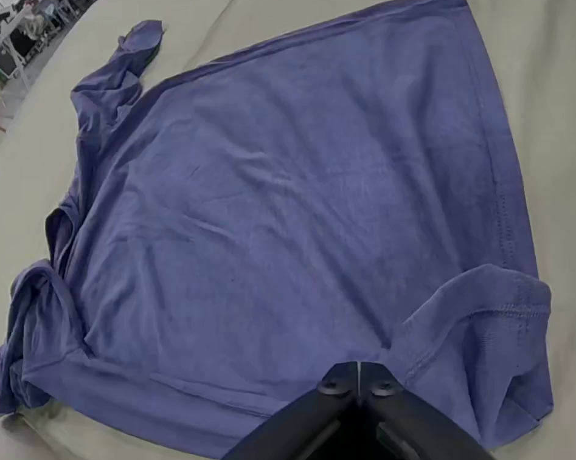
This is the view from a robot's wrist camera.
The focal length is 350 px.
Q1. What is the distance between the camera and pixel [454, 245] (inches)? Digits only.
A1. 6.6

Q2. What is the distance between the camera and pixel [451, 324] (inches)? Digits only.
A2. 5.2

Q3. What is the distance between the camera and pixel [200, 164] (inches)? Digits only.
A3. 11.4

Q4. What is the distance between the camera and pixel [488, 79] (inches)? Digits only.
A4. 7.7

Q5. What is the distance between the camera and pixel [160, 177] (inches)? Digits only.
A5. 12.2

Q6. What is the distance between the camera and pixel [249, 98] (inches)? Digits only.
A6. 11.7

